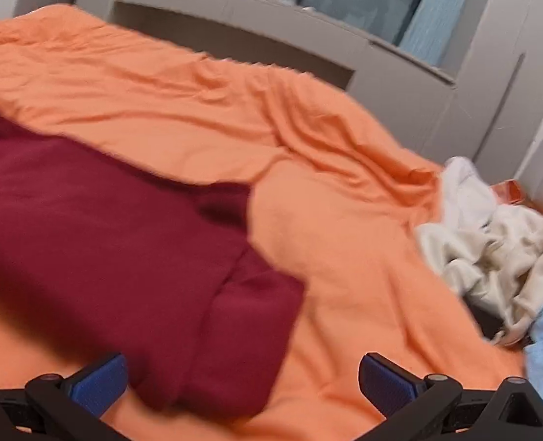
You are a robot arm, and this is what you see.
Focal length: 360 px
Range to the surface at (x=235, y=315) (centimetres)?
23.1 cm
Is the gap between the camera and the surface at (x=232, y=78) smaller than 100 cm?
yes
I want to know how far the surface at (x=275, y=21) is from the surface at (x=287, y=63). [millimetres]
241 mm
